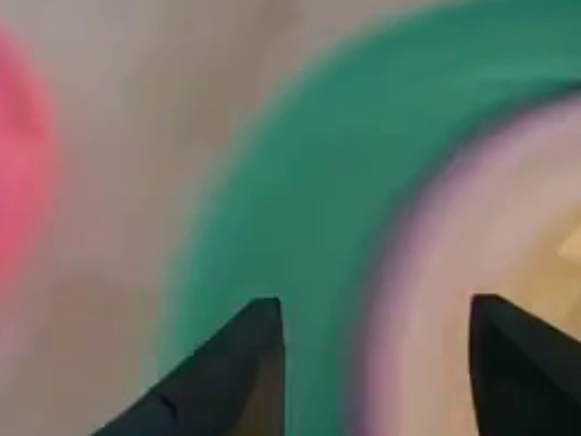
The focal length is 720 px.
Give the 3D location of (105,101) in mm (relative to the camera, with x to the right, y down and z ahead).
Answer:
(-66, -42, 259)

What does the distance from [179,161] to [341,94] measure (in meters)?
0.066

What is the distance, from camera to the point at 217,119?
0.843 ft

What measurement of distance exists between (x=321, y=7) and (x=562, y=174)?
0.130 metres

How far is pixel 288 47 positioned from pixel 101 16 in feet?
0.239

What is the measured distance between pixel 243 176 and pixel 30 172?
0.086 meters

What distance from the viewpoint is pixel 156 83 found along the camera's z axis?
0.863ft

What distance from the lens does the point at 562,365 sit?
80 mm

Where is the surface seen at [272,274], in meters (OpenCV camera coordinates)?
(-0.005, 0.015, 0.198)

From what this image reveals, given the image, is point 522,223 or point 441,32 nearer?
point 522,223

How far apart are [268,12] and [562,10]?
0.366ft

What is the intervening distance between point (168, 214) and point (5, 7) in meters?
0.112

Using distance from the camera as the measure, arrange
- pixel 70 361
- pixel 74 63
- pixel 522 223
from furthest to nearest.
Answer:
pixel 74 63 → pixel 70 361 → pixel 522 223

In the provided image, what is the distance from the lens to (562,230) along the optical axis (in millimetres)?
190

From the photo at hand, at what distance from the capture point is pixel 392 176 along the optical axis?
0.212m

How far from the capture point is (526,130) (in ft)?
0.645

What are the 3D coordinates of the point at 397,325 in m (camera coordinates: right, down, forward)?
(0.026, 0.026, 0.174)

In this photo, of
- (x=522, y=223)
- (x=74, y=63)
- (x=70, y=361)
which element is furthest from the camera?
(x=74, y=63)

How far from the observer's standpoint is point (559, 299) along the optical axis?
0.185 metres

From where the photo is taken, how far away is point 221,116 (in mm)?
257

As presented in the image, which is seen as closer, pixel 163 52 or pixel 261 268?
pixel 261 268

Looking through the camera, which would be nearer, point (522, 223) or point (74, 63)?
point (522, 223)

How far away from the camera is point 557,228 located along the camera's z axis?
0.622 feet
